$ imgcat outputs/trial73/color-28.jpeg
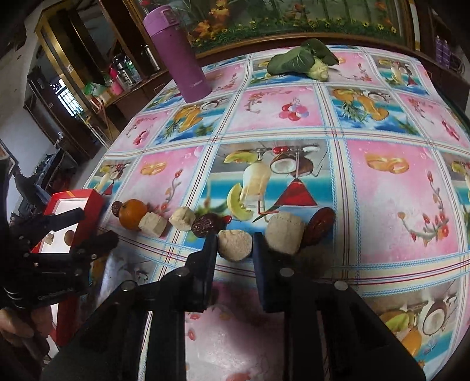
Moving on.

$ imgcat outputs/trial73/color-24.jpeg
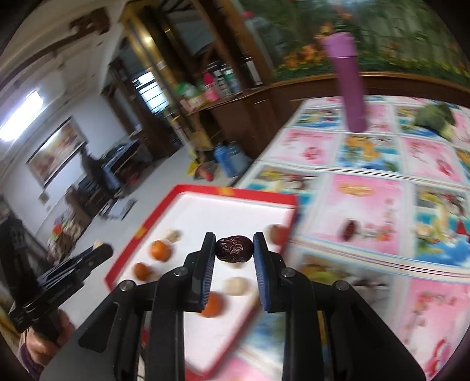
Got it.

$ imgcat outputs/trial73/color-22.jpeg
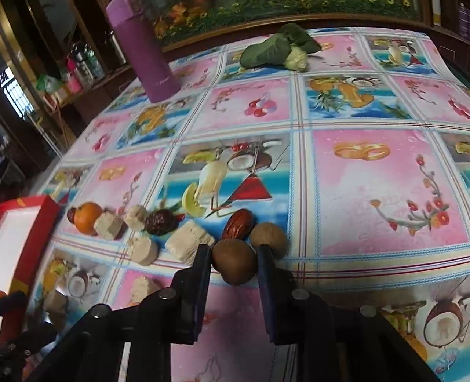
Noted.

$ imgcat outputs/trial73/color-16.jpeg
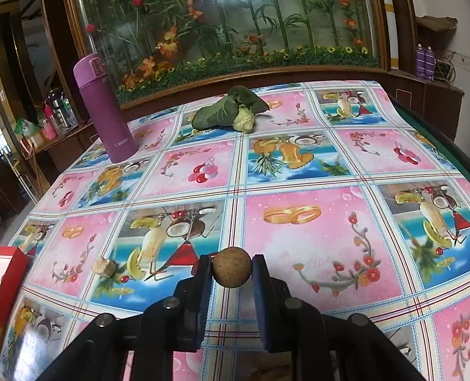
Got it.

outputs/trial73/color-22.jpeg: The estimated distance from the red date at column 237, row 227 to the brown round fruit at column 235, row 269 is 4.0 centimetres.
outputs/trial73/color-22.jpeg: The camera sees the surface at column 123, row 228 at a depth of 19.7 centimetres.
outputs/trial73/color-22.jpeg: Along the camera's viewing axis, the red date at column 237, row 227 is 14.7 centimetres out.
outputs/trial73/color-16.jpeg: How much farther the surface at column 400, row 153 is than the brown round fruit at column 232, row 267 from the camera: 13.8 centimetres.
